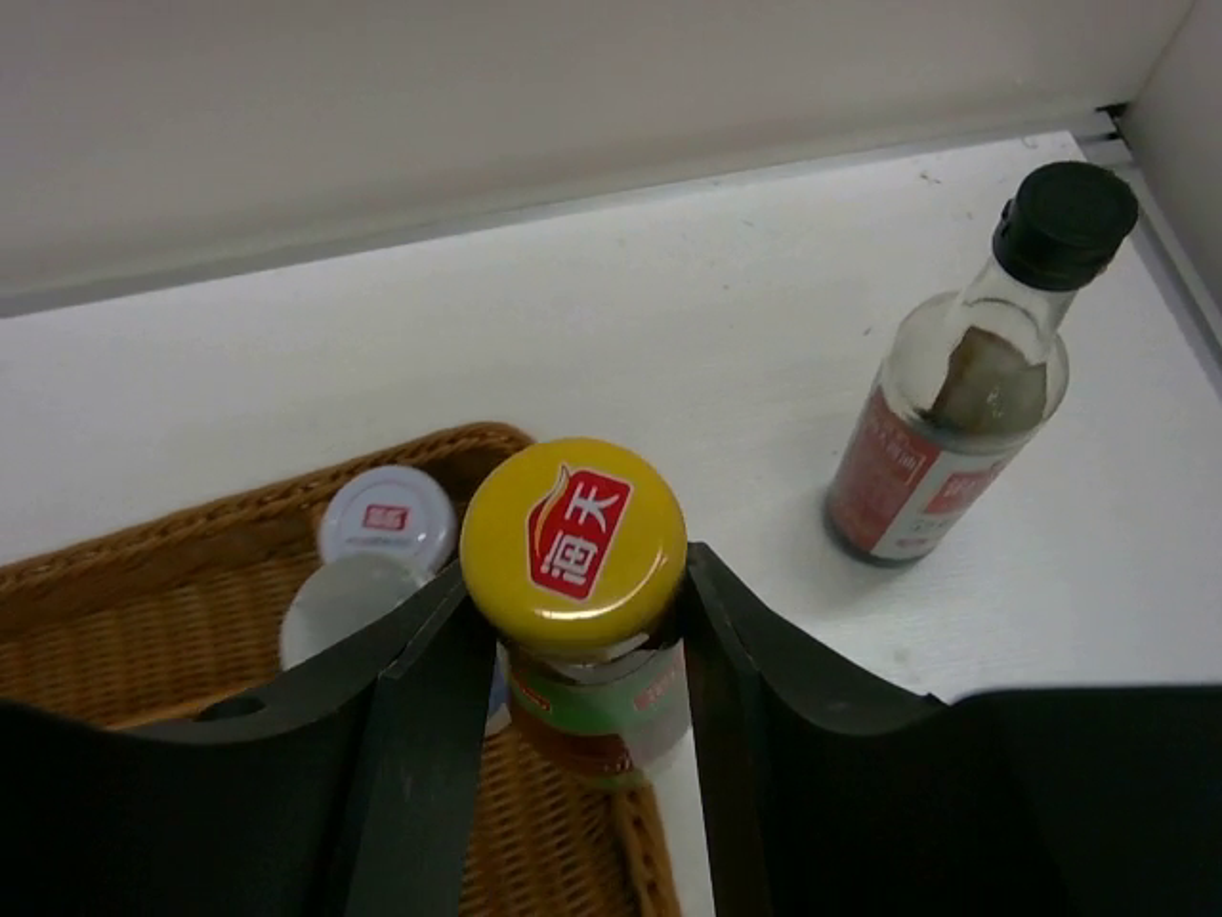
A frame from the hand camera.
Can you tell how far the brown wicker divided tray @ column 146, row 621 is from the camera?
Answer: approximately 435 mm
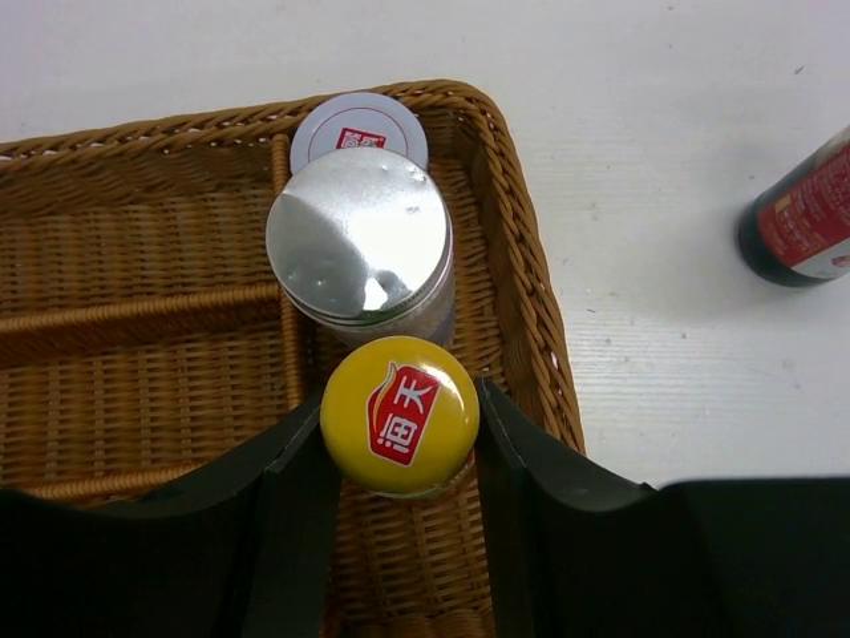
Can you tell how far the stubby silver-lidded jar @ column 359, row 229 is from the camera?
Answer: approximately 162 mm
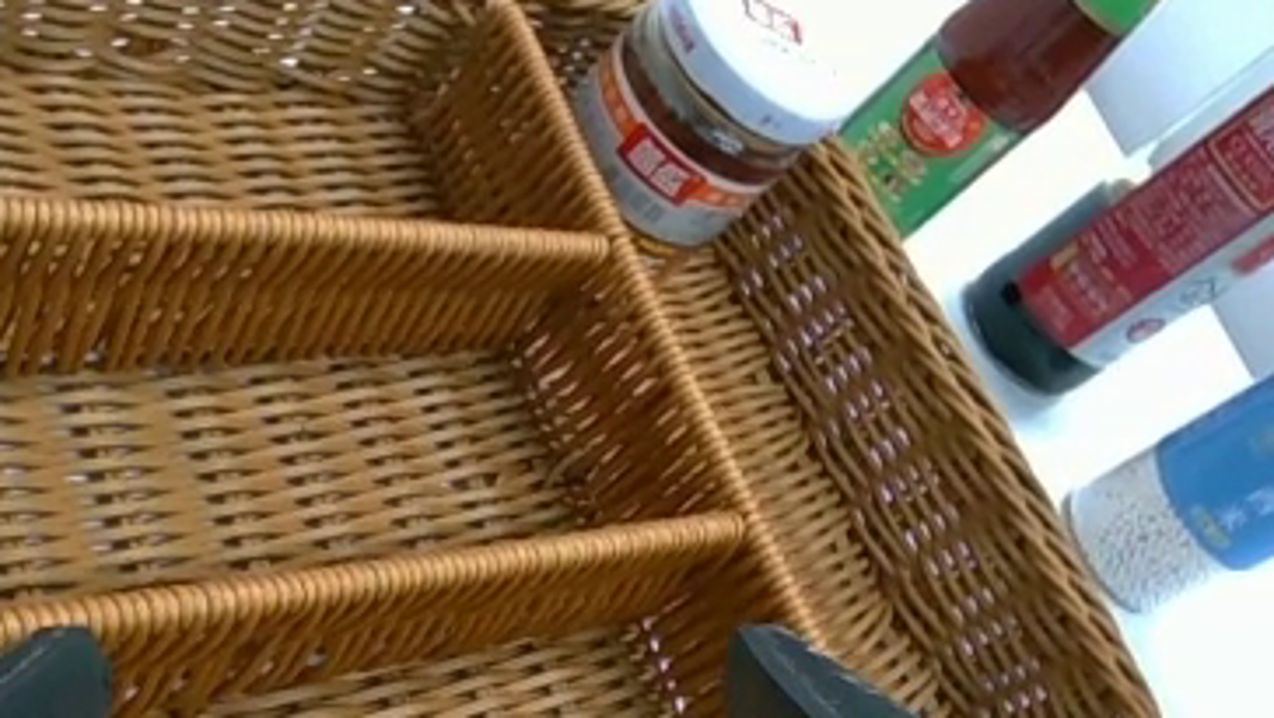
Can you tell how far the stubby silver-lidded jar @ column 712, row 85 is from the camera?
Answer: approximately 360 mm
